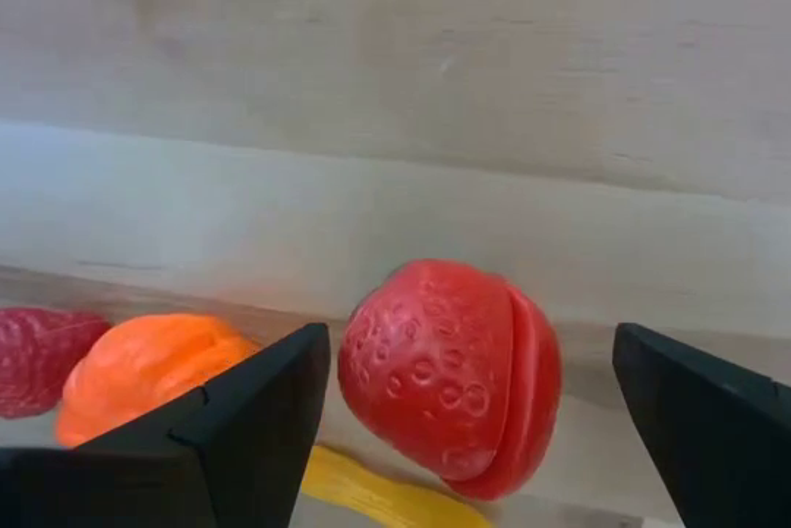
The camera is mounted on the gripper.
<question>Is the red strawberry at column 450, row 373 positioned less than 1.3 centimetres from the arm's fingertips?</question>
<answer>No.</answer>
